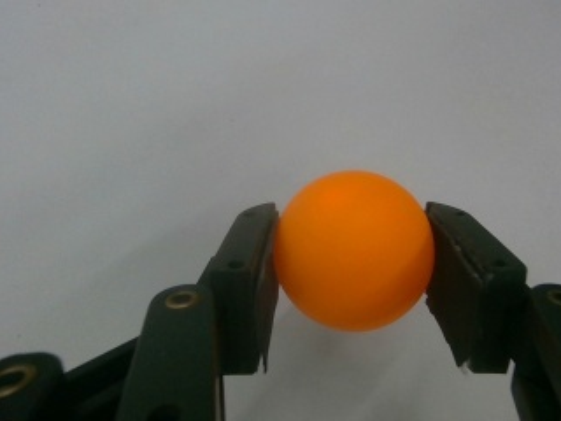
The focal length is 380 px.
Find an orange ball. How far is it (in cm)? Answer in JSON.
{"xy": [353, 251], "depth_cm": 6.9}
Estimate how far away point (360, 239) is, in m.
0.069
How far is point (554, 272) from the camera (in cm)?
16.6
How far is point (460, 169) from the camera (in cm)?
18.9
